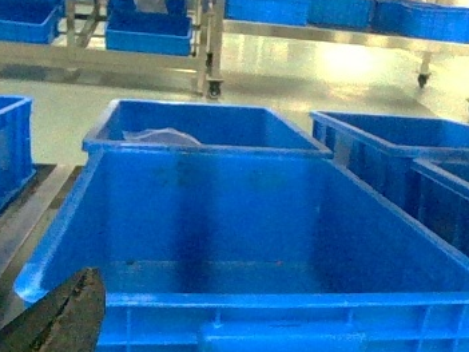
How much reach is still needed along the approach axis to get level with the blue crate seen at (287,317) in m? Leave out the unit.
0.167

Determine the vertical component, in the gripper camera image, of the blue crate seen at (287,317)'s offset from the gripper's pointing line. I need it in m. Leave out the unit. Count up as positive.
-0.161

